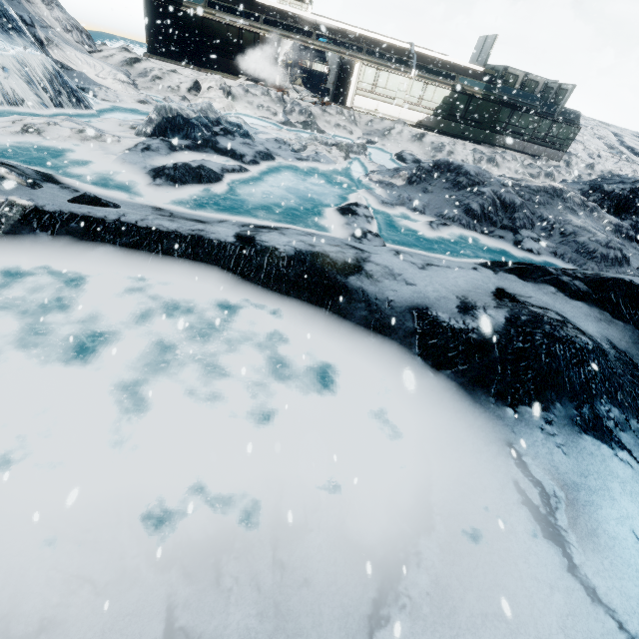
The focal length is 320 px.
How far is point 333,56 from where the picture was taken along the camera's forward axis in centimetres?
2161

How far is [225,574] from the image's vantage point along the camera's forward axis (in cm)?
272

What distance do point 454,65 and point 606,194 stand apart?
1578 centimetres

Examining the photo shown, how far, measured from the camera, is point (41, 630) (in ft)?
7.53

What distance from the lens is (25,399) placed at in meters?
3.62

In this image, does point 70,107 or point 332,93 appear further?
point 332,93

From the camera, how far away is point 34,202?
5.87 meters

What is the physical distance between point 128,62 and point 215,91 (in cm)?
511

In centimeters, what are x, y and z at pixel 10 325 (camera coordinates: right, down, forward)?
(-417, 9, 432)

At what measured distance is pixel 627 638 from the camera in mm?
2898

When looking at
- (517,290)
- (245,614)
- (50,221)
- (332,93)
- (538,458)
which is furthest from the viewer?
(332,93)

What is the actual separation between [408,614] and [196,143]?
13.0 meters

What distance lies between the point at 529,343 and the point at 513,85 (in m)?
29.3

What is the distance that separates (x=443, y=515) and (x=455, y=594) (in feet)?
2.26

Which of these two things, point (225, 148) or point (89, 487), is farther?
point (225, 148)

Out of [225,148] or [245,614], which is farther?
[225,148]

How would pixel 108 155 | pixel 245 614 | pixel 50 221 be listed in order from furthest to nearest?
1. pixel 108 155
2. pixel 50 221
3. pixel 245 614

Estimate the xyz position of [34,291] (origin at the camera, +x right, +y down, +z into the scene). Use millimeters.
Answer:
(-4311, -430, 4832)

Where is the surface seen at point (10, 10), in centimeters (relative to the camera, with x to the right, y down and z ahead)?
(-1262, -1262, 1305)

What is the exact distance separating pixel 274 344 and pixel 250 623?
10.6ft

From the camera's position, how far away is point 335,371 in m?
4.89

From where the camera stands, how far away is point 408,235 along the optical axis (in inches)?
396

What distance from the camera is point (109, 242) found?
5750 mm
